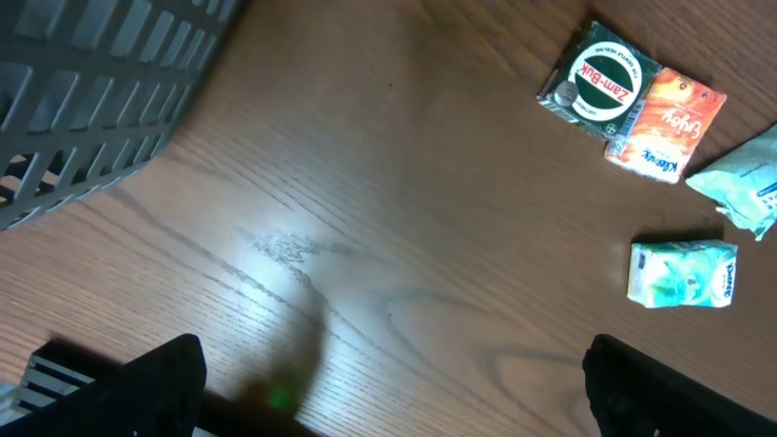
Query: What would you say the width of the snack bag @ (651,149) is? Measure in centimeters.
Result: 5.3 cm.
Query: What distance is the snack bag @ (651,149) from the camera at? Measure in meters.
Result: 0.294 m.
